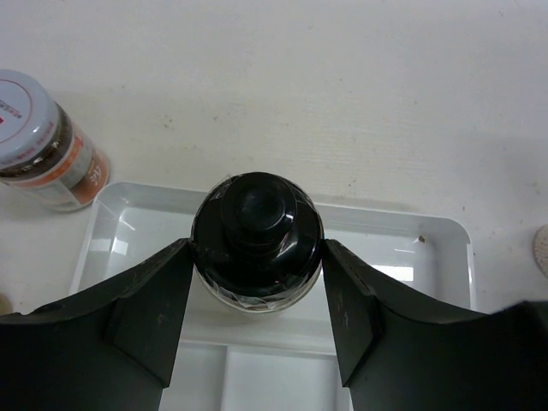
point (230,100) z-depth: 31.2 centimeters
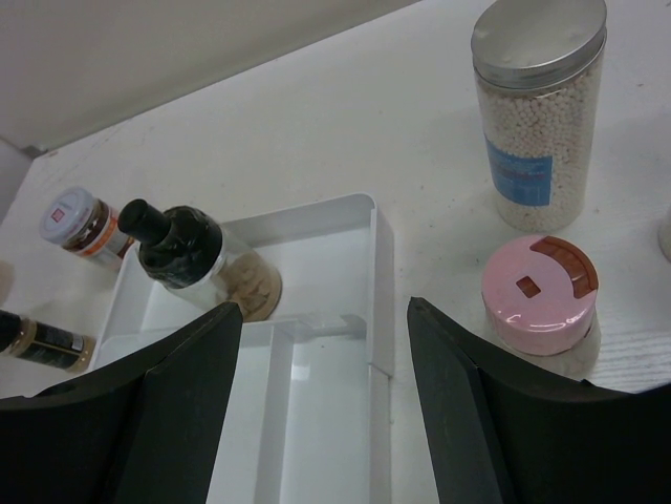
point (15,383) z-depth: 46.2 centimeters
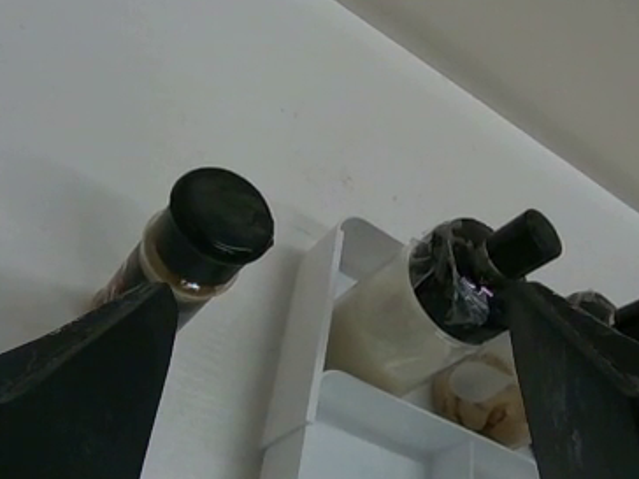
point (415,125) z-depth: 56.8 centimeters
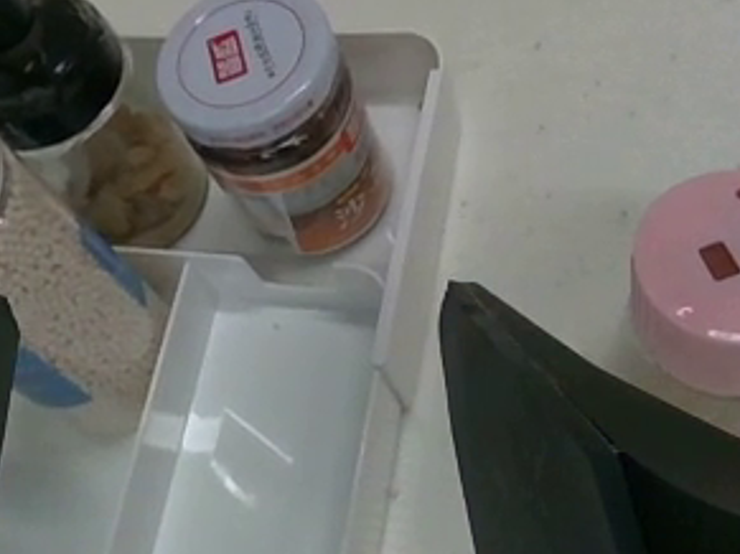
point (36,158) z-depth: 34.0 centimeters
